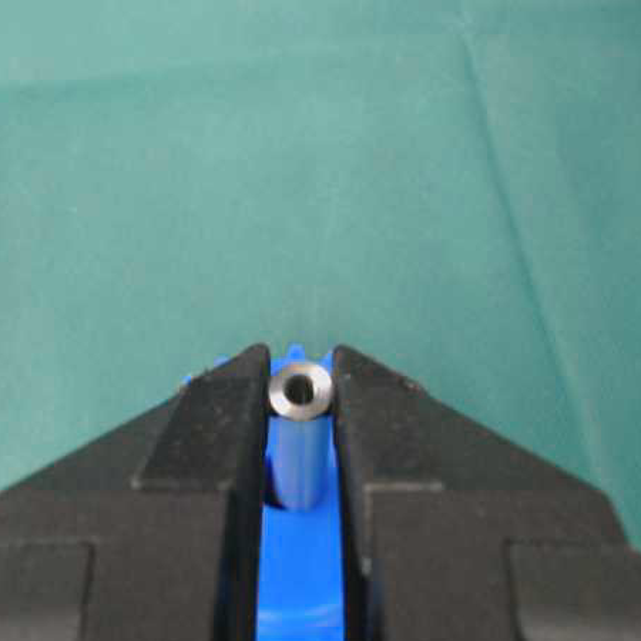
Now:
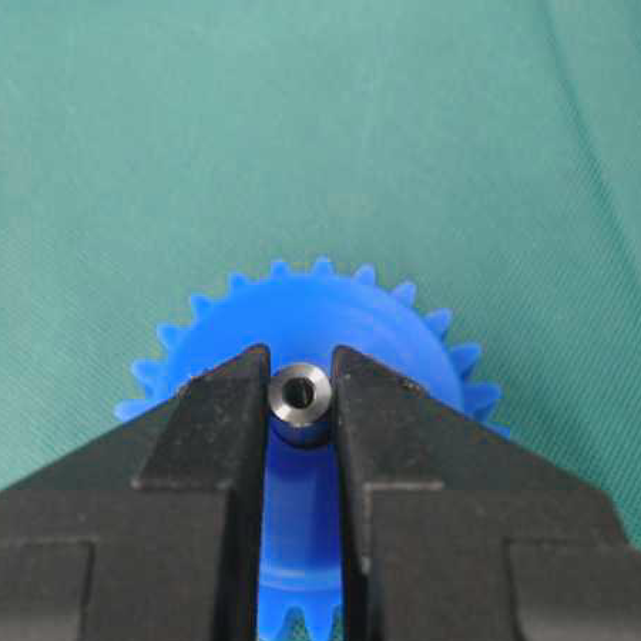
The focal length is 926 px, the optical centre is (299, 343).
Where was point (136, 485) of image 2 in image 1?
on the gripper
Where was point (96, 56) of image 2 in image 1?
[95, 162]
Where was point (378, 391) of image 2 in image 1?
on the gripper
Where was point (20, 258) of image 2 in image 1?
[26, 340]
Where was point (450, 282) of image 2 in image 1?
[398, 365]
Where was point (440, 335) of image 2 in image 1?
hidden
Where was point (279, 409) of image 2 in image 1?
moved
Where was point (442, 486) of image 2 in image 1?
on the gripper
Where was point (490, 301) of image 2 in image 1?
[432, 382]
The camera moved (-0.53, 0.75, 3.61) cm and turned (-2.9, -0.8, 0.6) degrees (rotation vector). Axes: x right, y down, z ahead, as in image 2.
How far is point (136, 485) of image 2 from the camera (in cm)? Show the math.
In image 1: it moves with the camera, so can't triangulate
Depth by eye ~ 9.6 cm
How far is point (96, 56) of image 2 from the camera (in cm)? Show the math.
In image 1: (95, 162)
Lens distortion: small
With the camera's turn undone = (95, 162) rotated by (2.9, 0.8, -0.6) degrees = (104, 116)
Shift in y = 116 - 56 = 60 px
Pixels from centre = 116 - 343 = -227 px
Depth = (focal length * move down - pixels from centre * move ahead) / shift = (926 * 0.75 - (-227) * 3.61) / 60 = (694.5 - (-819.47)) / 60 = 1513.97 / 60 = 25.2 cm
